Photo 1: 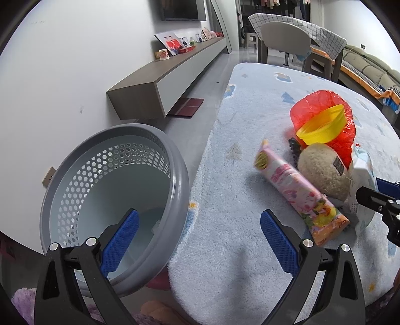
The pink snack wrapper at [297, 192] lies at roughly 12.4 cm from the camera.
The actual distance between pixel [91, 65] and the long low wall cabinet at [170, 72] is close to 42.5 cm.
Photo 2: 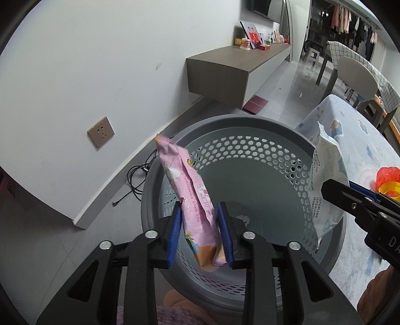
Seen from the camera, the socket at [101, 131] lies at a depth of 44.6 cm.
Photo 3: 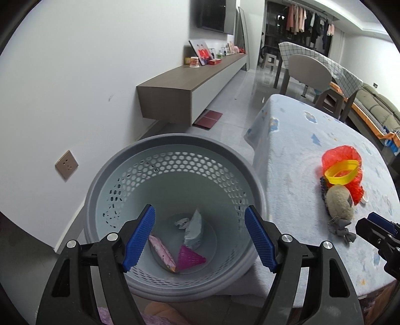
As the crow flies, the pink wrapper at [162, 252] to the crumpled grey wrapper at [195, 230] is 10.8 cm.
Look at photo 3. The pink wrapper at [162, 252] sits 34.4 cm from the camera.
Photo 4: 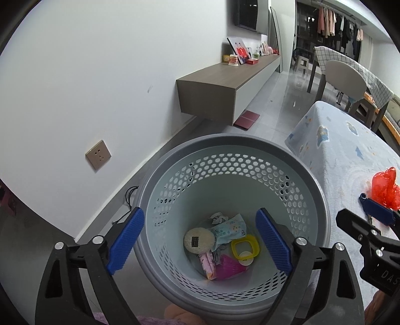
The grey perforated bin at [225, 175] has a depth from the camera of 31.0 cm.
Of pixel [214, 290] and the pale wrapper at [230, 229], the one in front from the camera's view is pixel [214, 290].
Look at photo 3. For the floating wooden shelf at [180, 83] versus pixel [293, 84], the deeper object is pixel [293, 84].
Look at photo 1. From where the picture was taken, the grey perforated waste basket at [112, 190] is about 30.7 cm away.
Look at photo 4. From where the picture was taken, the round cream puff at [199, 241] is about 32.5 cm away.
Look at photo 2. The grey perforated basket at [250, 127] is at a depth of 23.4 cm.
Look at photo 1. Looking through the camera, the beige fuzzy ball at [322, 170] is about 11.1 cm away.
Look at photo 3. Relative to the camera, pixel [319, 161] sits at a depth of 27.8 cm.
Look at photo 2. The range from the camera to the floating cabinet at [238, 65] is 55.9 cm.
